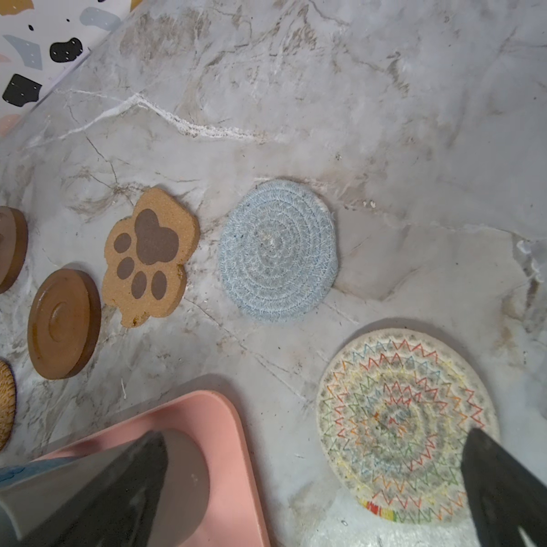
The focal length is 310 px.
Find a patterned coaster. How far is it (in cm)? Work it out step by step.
Location: (404, 397)
Edge pixels: (370, 510), (437, 340)
Size in pixels = sqrt((437 - 370)^2 + (510 - 340)^2) = 183 px
Physical size: about 10.5 cm
Depth = focal length * physical size / size in pixels = 310 * 10.5 / 183 = 17.8 cm
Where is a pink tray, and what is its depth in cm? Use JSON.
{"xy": [203, 415], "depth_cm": 24.4}
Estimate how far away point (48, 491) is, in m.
0.162
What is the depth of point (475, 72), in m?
0.202
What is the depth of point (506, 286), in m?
0.179
